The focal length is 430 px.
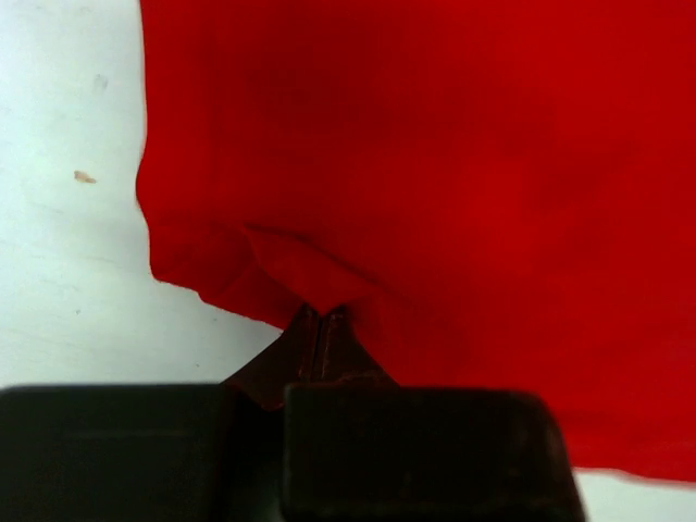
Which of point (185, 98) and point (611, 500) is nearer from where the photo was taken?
point (185, 98)

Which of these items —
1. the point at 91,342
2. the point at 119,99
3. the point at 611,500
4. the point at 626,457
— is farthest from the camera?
the point at 611,500

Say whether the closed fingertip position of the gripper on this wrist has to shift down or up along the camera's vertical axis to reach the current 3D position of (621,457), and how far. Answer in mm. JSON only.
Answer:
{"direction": "down", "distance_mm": 68}

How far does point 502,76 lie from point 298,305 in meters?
0.092

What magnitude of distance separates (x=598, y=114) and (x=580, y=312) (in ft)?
0.220

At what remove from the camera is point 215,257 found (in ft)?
0.459

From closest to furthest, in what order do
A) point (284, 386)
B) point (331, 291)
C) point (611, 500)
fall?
point (284, 386), point (331, 291), point (611, 500)

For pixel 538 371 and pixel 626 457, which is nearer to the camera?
pixel 538 371

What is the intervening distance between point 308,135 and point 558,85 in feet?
0.225

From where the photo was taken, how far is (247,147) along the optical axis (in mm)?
123

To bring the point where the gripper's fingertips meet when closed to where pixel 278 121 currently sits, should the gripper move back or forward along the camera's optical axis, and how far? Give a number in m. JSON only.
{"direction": "back", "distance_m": 0.030}

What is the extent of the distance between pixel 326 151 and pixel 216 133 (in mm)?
32

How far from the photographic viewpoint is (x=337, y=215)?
0.433 ft

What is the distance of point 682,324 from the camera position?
0.147 meters

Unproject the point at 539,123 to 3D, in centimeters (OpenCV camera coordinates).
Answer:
(5.6, -4.0, 11.8)

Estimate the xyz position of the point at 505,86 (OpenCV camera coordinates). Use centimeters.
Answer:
(4.4, -4.8, 11.3)

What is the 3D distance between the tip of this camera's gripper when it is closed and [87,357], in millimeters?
99

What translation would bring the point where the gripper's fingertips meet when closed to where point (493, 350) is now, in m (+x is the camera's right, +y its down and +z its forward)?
(0.063, 0.016, 0.011)

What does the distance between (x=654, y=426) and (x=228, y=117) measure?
0.666 feet

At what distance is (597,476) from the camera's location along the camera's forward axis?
0.201 meters

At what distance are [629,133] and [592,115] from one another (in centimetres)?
1.2

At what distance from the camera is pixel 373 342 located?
15.4 centimetres

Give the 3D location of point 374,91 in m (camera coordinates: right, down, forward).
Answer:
(0.009, -0.047, 0.114)

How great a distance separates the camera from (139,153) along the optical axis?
0.124 m

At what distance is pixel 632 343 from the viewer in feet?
0.502

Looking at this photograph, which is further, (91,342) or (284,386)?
(91,342)

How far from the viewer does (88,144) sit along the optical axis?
12.3cm
